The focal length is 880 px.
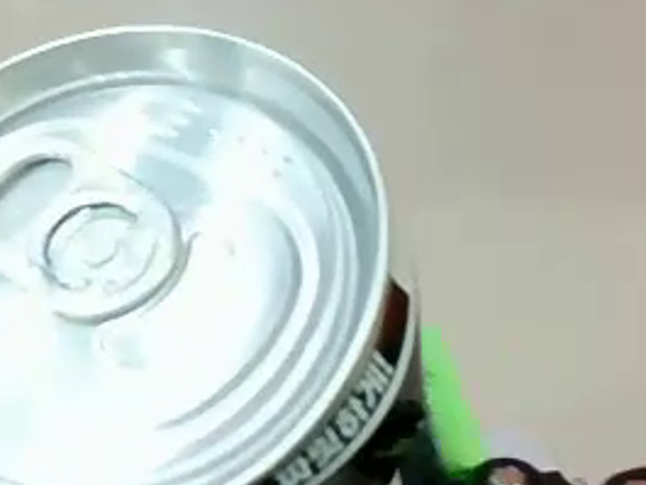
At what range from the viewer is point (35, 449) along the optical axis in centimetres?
7.6

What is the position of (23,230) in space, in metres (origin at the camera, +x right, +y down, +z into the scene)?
(-0.030, -0.001, 0.084)

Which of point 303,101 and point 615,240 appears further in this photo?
point 615,240

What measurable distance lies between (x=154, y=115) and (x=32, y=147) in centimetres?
1.3

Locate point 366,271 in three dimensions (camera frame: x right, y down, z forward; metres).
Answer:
(0.004, 0.003, 0.082)

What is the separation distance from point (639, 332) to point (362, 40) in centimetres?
12.7

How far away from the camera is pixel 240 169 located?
0.287ft

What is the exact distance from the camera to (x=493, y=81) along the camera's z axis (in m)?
0.26

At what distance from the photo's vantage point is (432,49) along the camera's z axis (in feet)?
0.88

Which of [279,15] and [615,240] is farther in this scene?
[279,15]

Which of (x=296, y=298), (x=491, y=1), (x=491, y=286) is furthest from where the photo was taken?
(x=491, y=1)

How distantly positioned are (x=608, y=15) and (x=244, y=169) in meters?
0.21

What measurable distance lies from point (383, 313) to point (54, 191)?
3.5 centimetres

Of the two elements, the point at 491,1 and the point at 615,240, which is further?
the point at 491,1

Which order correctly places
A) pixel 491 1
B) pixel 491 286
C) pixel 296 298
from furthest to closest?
pixel 491 1 > pixel 491 286 > pixel 296 298

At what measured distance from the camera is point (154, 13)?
0.970 feet

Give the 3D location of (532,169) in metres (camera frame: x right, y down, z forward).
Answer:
(0.058, -0.019, 0.238)

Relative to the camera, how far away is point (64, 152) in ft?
0.28

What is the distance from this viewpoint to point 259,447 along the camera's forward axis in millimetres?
76

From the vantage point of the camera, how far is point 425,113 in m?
0.25

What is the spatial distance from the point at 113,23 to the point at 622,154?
0.574 feet

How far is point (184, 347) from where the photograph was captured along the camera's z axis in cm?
8.0
